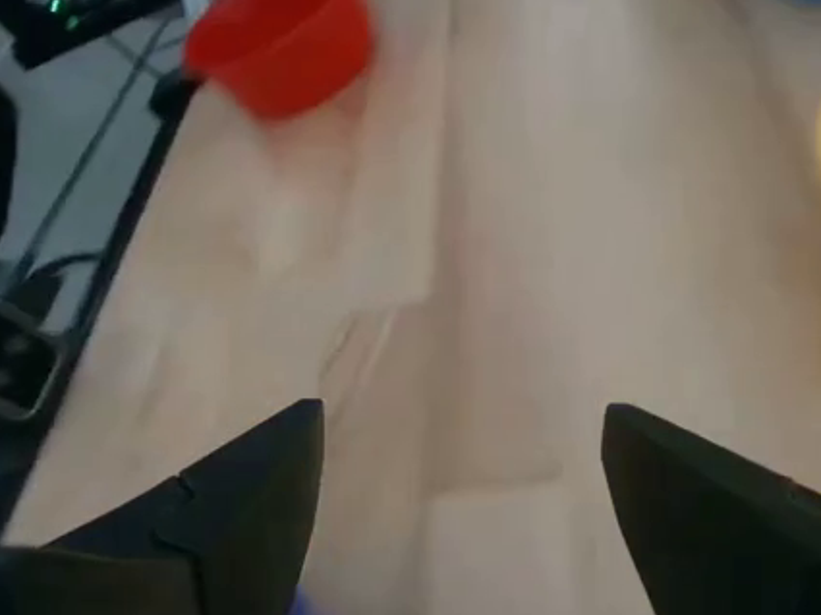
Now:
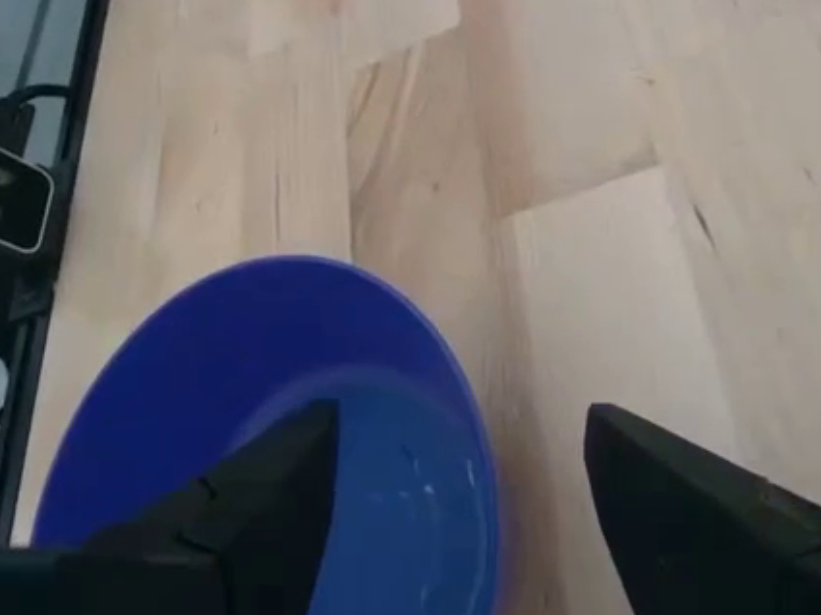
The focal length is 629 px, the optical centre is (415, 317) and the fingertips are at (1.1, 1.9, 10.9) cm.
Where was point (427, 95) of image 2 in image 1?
[391, 358]
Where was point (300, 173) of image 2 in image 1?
[275, 398]
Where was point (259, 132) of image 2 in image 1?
[250, 347]
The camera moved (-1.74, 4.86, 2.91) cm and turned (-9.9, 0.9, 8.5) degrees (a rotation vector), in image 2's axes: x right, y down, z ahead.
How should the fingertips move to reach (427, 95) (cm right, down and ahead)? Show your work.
In image 1: (391, 358)
Lens distortion: small
Without the rotation = (391, 358) rotated by (9.9, -0.9, -8.5) degrees = (379, 253)
Shift in y = 253 - 95 = 158 px
Pixels from centre = 253 - 317 = -64 px
Depth = (focal length · move down - pixels from centre · move ahead) / shift = (629 · 4.86 - (-64) · 2.91) / 158 = (3056.94 - (-186.24)) / 158 = 3243.18 / 158 = 20.5 cm
Right of the camera = (x - centre x) · depth / focal length = (427 - 415) · 20.5 / 629 = 0.4 cm
Down from the camera = (y - centre y) · depth / focal length = (95 - 317) · 20.5 / 629 = -7.2 cm
From the fingertips = (right, down, depth) - fingertips = (0.4, -7.2, 20.5) - (1.1, 1.9, 10.9) = (-0.7, -9.1, 9.6) cm
Is that point where the fingertips would close? no
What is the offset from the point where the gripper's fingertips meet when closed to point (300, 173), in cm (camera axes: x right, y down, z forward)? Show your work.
In image 1: (275, 398)
Lens distortion: small
Without the rotation = (275, 398) rotated by (9.9, -0.9, -8.5) degrees = (271, 310)
Shift in y = 310 - 173 = 137 px
Pixels from centre = 310 - 317 = -7 px
Depth = (focal length · move down - pixels from centre · move ahead) / shift = (629 · 4.86 - (-7) · 2.91) / 137 = (3056.94 - (-20.37)) / 137 = 3077.31 / 137 = 22.5 cm
Right of the camera = (x - centre x) · depth / focal length = (300 - 415) · 22.5 / 629 = -4.1 cm
Down from the camera = (y - centre y) · depth / focal length = (173 - 317) · 22.5 / 629 = -5.2 cm
From the fingertips = (right, down, depth) - fingertips = (-4.1, -5.2, 22.5) - (1.1, 1.9, 10.9) = (-5.2, -7.1, 11.6) cm
Is that point where the fingertips would close? no
